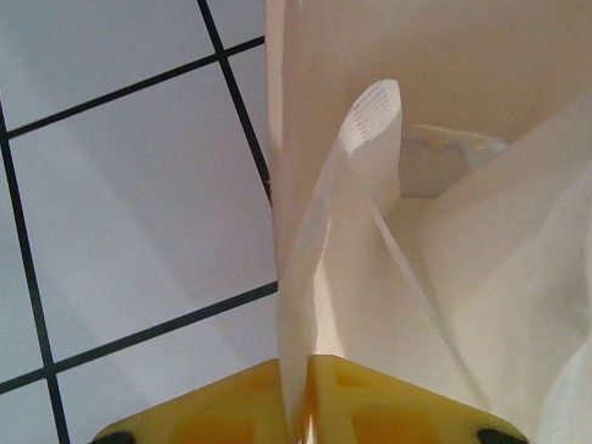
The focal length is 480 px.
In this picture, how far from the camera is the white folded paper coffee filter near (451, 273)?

16.4 cm.

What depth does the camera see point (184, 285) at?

18.2 cm.

